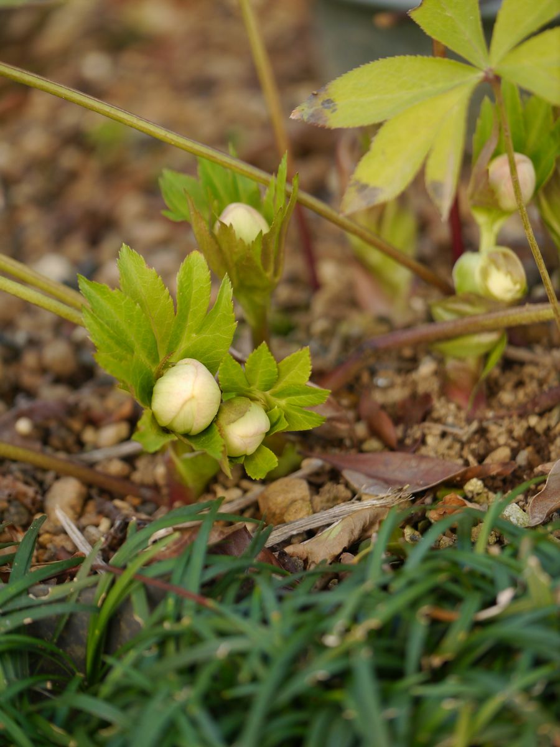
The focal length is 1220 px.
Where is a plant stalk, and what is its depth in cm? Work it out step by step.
Pixel: (436, 337)
Endpoints: (320, 381), (548, 305)
Apparent size = sqrt((548 - 320)^2 + (381 - 305)^2) = 240 px
Physical size ≈ 6.9 cm
Distance from the camera = focal length * physical size / apparent size = 1220 * 6.9 / 240 = 35.1 cm
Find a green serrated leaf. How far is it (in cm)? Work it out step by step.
Pixel: (383, 89)
Endpoints: (292, 116), (477, 70)
Apparent size = sqrt((477 - 292)^2 + (116 - 70)^2) = 191 px
Physical size ≈ 5.1 cm
Distance from the camera = focal length * physical size / apparent size = 1220 * 5.1 / 191 = 32.6 cm
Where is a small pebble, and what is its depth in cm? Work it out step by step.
Pixel: (64, 500)
Endpoints: (45, 526), (78, 479)
Apparent size = sqrt((78 - 45)^2 + (526 - 479)^2) = 57 px
Physical size ≈ 1.7 cm
Distance from the camera = focal length * physical size / apparent size = 1220 * 1.7 / 57 = 36.4 cm
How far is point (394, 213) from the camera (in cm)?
40.5
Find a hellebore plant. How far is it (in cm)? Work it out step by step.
Pixel: (191, 367)
Endpoints: (79, 277), (277, 459)
Apparent size = sqrt((277 - 79)^2 + (459 - 277)^2) = 269 px
Physical size ≈ 6.7 cm
Distance from the camera = focal length * physical size / apparent size = 1220 * 6.7 / 269 = 30.4 cm
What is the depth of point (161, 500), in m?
0.355
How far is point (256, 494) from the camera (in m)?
0.346
